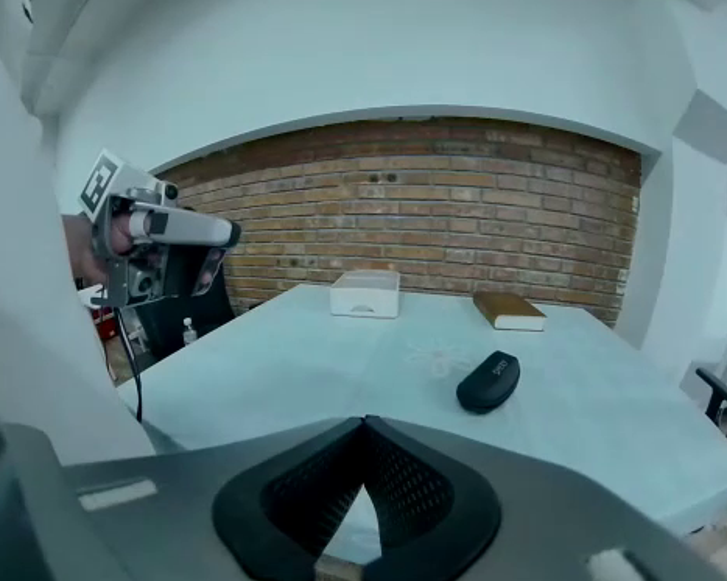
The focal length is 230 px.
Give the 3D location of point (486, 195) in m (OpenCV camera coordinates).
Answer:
(0.477, -0.377, 0.828)

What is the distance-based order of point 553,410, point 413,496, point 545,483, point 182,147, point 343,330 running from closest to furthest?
point 545,483 → point 413,496 → point 553,410 → point 343,330 → point 182,147

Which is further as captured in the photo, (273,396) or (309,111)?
(309,111)

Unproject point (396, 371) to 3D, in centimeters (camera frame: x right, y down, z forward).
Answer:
(7.2, 18.0, 50.0)

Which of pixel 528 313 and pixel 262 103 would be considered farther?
pixel 262 103

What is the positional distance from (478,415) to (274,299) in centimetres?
80.8

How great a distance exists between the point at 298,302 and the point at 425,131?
32.97 inches

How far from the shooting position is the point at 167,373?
0.44m

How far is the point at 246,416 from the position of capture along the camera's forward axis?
0.35 m

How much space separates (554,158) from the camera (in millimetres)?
714

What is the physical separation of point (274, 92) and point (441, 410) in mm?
1275

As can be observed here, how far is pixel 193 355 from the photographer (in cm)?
51.8

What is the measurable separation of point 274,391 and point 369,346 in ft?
0.86

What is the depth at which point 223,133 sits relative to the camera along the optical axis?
0.93m

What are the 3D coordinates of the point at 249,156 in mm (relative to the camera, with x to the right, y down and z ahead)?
(-555, -658, 1016)

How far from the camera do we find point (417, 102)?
0.72 metres

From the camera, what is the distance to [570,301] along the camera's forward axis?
0.82 metres

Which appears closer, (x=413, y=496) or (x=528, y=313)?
(x=413, y=496)

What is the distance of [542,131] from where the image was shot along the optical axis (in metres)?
0.70

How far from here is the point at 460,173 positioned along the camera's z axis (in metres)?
0.83

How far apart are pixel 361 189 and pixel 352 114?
297 millimetres

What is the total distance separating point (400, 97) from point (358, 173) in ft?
1.10

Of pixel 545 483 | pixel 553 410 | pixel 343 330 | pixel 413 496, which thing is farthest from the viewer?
pixel 343 330
